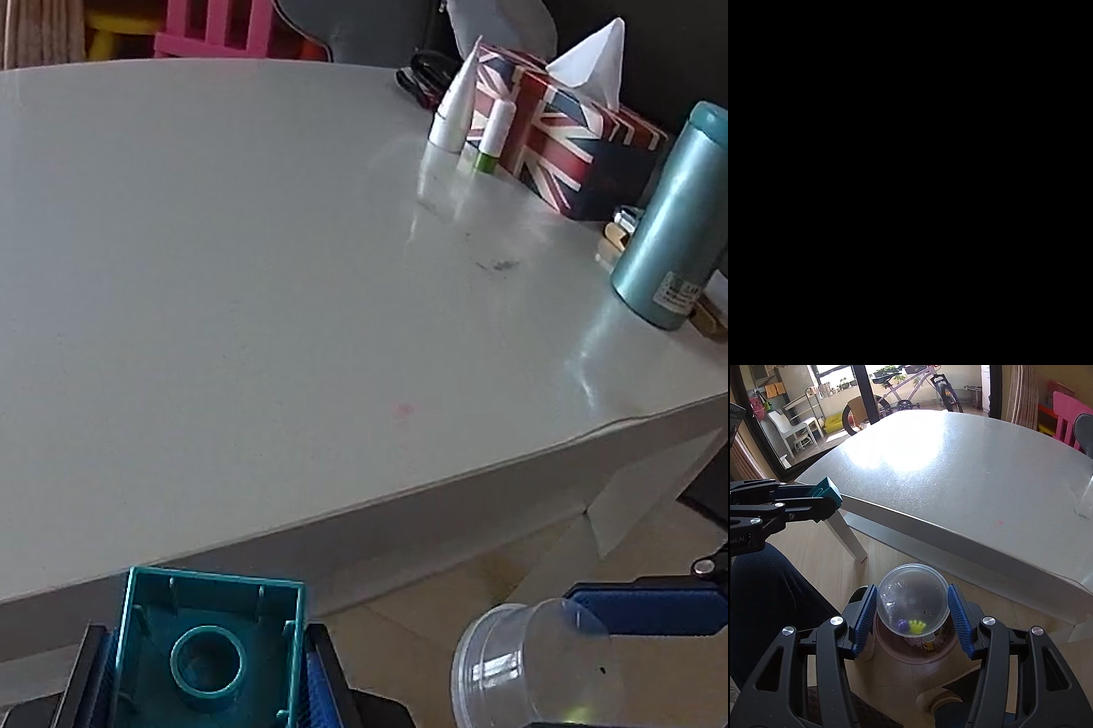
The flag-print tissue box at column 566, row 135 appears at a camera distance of 0.524 metres.
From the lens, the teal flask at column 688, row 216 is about 0.403 metres away.
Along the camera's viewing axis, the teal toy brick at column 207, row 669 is 0.102 metres out.
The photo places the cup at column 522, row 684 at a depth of 0.169 metres.
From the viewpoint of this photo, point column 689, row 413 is 0.402 metres away.
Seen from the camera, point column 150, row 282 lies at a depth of 0.322 metres.
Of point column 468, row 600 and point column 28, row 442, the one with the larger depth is point column 468, row 600.
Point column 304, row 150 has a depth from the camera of 0.495 metres.
